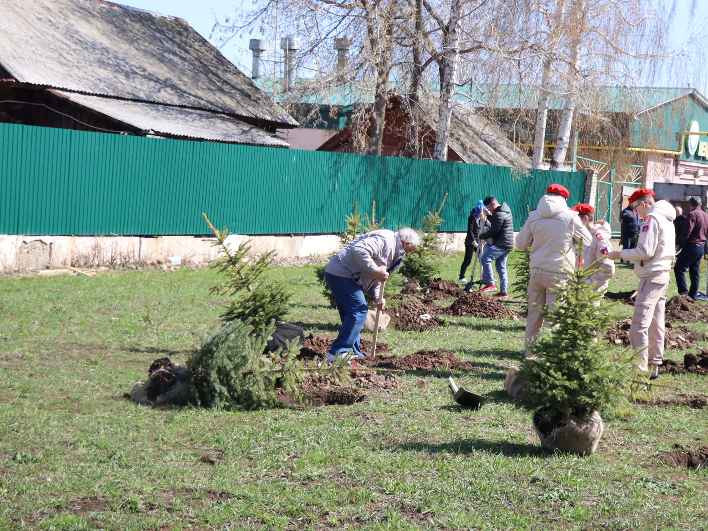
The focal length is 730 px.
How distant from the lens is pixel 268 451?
16.1 ft

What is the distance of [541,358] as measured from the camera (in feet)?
16.3

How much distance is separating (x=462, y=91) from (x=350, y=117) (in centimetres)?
403

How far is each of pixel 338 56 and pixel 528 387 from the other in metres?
15.0

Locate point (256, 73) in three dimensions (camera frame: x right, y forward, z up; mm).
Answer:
(-2807, 21031, 5559)

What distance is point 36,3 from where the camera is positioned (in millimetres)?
19375

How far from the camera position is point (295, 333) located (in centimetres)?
757

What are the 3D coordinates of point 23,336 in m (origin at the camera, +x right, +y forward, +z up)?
(-3.54, 7.82, -0.76)

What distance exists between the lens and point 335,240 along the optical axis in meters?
17.4

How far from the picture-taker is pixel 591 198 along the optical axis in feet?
81.3

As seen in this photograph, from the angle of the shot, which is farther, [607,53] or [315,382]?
[607,53]

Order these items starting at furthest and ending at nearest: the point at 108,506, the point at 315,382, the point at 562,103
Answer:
the point at 562,103
the point at 315,382
the point at 108,506

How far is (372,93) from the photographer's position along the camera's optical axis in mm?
19030

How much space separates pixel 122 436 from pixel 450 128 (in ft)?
67.2

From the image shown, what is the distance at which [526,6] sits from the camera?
1851 centimetres

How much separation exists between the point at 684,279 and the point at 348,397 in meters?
10.1

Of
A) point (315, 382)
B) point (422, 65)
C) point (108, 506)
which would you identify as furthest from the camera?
point (422, 65)

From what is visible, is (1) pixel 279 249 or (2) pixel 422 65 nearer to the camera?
(1) pixel 279 249

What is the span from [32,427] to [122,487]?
125 centimetres

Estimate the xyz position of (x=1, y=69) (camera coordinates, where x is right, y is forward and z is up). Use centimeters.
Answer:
(-757, 1560, 422)

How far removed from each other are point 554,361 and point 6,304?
7329 mm

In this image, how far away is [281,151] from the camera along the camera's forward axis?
1624 centimetres

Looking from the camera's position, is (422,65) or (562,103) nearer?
(422,65)
